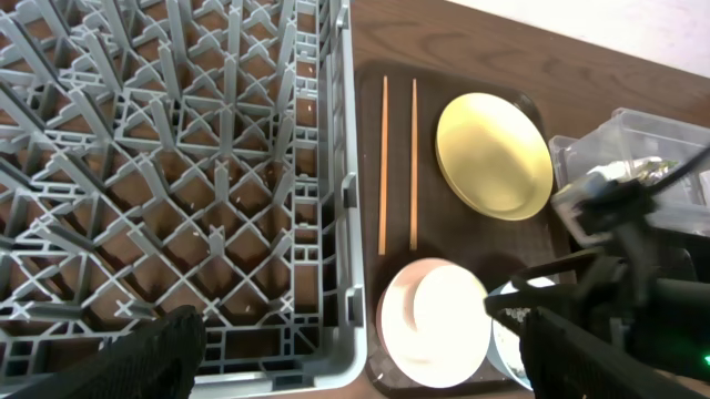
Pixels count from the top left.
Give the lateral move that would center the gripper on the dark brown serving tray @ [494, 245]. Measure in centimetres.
Approximately 17.2 cm to the right.
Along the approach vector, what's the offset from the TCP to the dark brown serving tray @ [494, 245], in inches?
Roughly 12.3 in.
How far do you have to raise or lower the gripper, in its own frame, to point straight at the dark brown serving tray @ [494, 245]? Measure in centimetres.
You'd move 17.9 cm down.
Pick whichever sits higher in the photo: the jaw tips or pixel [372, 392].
The jaw tips are higher in the photo.
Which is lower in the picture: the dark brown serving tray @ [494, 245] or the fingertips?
In the picture, the fingertips appear lower than the dark brown serving tray @ [494, 245].
